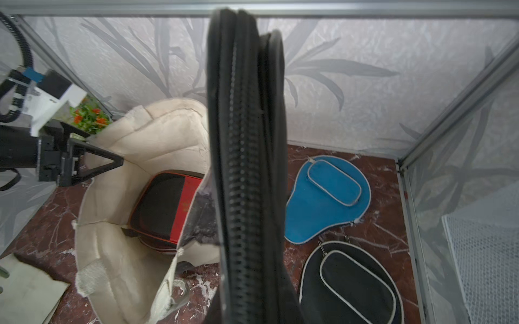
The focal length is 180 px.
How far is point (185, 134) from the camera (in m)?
0.427
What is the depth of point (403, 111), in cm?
47.8
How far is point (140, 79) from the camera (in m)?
0.625
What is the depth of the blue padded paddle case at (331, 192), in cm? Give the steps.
Real size ≈ 22.8 cm
Endpoints: (317, 235), (344, 159)
Apparent size = √((344 − 317)² + (235 − 159)²) = 81 px
Distance from the camera = focal length × real size / apparent size = 180 × 22.8 / 81 = 50.7 cm
